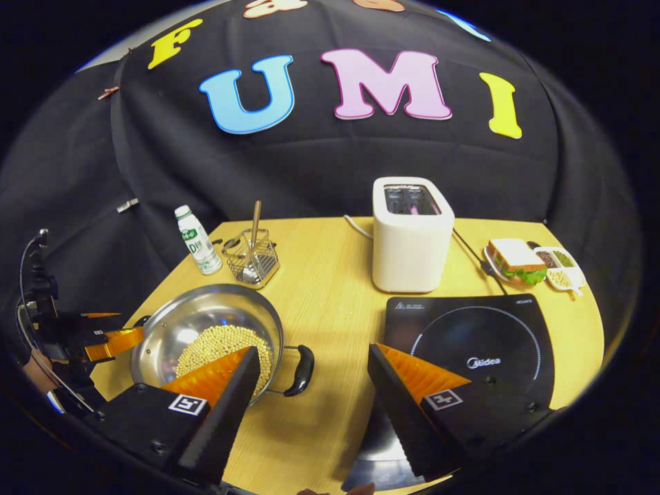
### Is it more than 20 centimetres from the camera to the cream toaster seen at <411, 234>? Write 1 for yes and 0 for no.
1

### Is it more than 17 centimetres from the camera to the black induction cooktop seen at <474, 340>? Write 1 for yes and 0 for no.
1

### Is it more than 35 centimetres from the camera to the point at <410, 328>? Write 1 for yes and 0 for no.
0

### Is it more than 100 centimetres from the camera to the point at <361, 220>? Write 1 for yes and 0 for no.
0

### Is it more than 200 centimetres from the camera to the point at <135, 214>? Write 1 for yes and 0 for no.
0

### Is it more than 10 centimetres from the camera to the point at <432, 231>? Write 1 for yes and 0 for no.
1

